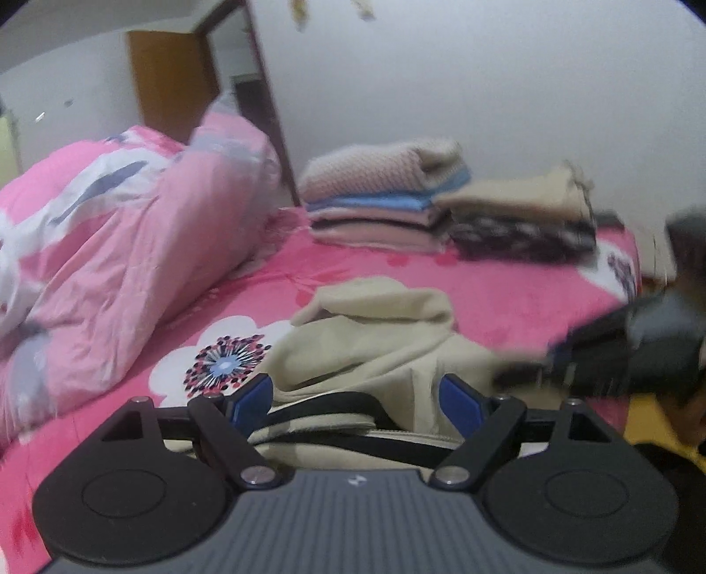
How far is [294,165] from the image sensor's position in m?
2.039

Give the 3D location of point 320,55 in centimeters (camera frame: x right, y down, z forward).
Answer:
(-19.2, -134.9, 142.1)

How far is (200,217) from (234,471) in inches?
20.22

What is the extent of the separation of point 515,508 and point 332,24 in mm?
1928

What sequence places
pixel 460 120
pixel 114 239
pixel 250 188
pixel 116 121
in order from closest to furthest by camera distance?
1. pixel 114 239
2. pixel 250 188
3. pixel 460 120
4. pixel 116 121

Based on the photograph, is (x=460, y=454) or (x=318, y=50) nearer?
(x=460, y=454)

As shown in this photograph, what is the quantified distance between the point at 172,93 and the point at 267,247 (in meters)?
2.104

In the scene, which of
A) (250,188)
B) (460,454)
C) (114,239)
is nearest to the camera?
(460,454)

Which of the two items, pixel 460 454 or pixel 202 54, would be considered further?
pixel 202 54

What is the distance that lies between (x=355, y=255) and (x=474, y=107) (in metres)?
1.048

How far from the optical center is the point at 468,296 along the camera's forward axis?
1.364ft

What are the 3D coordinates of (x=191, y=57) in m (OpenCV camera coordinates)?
(-1.315, -1.974, 1.849)

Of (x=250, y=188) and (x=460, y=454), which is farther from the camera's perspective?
(x=250, y=188)

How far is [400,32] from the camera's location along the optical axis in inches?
43.97

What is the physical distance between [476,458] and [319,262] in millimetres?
590

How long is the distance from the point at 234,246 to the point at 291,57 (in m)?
1.631

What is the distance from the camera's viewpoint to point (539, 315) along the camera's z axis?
0.339 metres

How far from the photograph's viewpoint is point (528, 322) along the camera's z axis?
0.336 metres

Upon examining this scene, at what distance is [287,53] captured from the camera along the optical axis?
1.528 metres

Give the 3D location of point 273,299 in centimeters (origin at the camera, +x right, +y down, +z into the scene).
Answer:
(-13.7, -0.6, 54.0)

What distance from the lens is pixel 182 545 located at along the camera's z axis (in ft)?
0.126

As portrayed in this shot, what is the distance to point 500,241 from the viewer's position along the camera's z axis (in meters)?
0.455

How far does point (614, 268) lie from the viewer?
370mm
